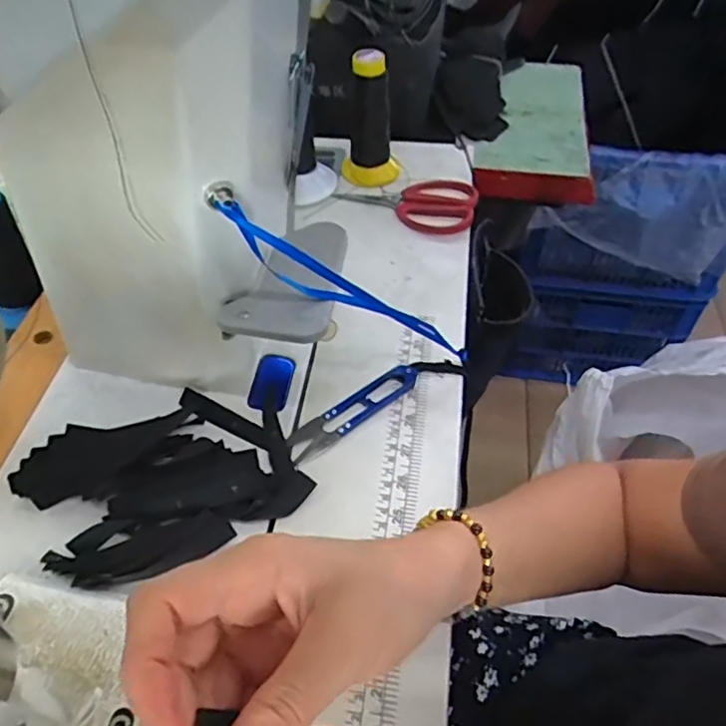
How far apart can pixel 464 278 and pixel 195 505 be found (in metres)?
0.31

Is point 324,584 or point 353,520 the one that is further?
point 353,520

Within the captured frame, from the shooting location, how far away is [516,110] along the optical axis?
0.92 metres

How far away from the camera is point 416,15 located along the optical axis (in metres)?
0.63

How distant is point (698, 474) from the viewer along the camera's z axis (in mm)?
316

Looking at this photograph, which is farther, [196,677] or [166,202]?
[166,202]

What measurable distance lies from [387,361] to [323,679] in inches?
13.00

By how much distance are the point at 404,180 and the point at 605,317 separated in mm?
1033

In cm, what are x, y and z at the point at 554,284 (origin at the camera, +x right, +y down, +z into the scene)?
(46.1, -18.8, 147.8)

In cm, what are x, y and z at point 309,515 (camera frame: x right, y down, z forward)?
(-3.5, 10.0, 40.6)

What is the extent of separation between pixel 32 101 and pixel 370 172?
0.42 m

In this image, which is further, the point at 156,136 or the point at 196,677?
the point at 156,136

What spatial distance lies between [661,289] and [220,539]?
131.3 cm

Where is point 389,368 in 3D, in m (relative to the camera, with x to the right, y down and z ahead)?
(0.021, 0.004, 0.500)

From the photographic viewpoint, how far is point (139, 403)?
449mm

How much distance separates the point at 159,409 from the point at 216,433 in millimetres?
50

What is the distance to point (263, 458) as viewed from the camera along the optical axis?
0.42 metres

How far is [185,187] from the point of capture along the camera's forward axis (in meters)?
0.32

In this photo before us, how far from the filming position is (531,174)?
816 mm

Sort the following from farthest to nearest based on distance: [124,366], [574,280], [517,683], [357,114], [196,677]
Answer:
[574,280]
[357,114]
[517,683]
[124,366]
[196,677]

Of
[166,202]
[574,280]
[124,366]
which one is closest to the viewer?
[166,202]

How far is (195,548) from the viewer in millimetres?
381

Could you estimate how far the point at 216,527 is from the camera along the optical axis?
0.39 meters
